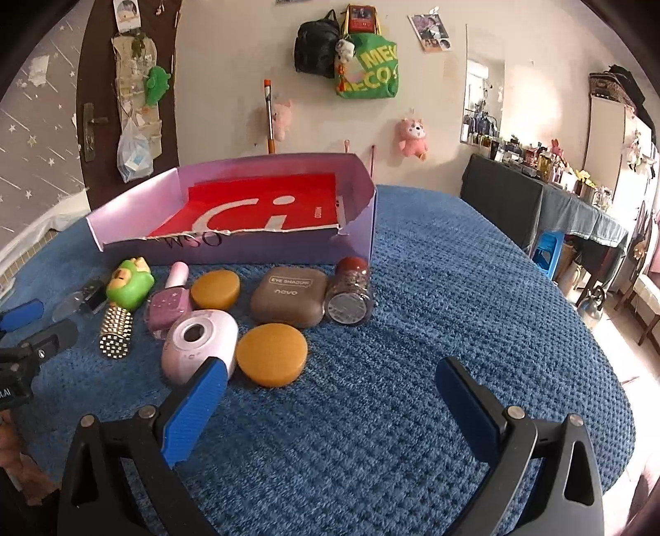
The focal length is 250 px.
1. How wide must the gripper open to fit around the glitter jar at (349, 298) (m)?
0.027 meters
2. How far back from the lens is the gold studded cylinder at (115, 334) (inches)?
4.7 inches
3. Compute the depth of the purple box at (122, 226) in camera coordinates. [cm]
24.2 centimeters
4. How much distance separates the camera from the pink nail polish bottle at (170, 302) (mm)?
148 millimeters
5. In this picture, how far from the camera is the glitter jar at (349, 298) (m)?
0.152 meters
